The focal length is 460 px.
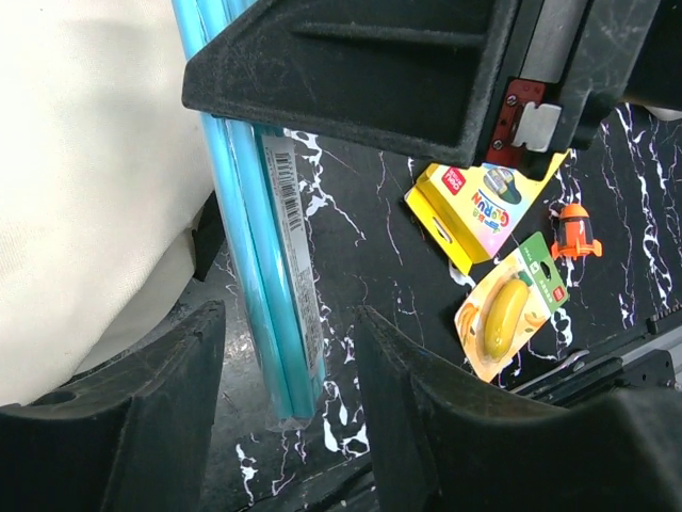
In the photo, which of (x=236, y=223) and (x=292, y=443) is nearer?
(x=236, y=223)

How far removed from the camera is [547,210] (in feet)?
1.47

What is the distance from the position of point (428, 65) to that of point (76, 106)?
178 mm

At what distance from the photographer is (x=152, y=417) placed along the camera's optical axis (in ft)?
0.23

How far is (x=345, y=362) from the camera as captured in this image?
1.122 feet

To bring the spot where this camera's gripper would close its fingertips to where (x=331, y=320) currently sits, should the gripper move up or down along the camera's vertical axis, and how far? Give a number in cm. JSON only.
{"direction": "down", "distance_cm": 2.8}

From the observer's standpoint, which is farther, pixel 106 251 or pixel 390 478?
pixel 106 251

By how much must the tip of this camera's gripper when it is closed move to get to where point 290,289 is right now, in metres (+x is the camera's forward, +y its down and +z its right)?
(-0.010, -0.009, 0.002)

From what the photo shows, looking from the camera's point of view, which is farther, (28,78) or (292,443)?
(292,443)

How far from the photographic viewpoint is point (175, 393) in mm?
85

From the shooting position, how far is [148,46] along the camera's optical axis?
227 mm

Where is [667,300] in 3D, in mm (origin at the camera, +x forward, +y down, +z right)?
(535, 49, 354)

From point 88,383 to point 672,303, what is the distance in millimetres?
616

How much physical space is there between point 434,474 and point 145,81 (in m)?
0.23

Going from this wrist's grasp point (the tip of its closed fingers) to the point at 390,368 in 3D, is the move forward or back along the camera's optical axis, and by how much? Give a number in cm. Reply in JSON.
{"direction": "back", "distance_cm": 5.5}

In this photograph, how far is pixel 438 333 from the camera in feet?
1.26

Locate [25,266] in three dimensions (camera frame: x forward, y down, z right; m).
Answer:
(0.193, 0.005, -0.143)

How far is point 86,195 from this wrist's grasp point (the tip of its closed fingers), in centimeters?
12.4

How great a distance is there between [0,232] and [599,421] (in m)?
0.23

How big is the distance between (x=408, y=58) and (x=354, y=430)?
0.30 meters

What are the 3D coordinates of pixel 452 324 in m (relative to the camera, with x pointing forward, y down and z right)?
(0.392, 0.057, 0.091)

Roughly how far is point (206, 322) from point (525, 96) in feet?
0.31

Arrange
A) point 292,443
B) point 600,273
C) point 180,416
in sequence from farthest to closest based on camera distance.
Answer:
point 600,273
point 292,443
point 180,416

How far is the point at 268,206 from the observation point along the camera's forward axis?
0.13m

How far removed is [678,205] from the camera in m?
0.55

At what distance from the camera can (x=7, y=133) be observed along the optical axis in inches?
7.48

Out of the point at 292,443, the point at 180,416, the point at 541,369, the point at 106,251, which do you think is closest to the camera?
the point at 180,416
